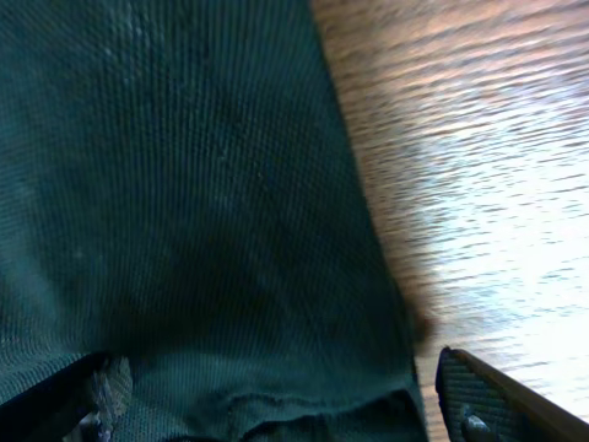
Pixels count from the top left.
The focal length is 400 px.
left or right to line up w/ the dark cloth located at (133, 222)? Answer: left
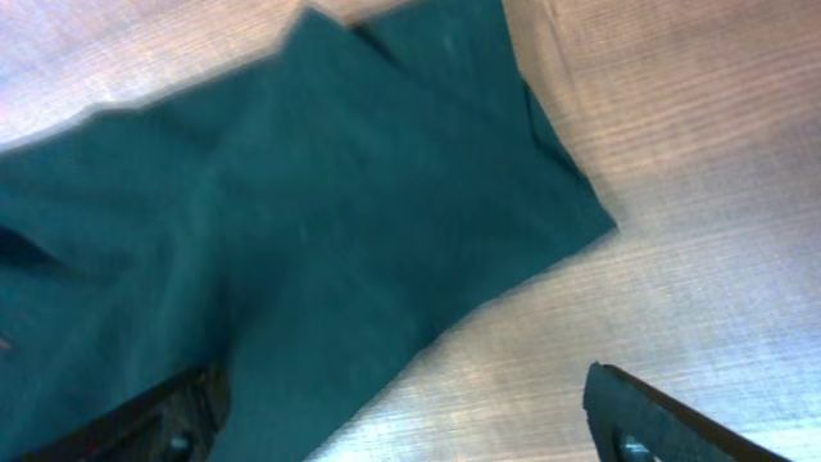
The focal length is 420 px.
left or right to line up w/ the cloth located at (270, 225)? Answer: left
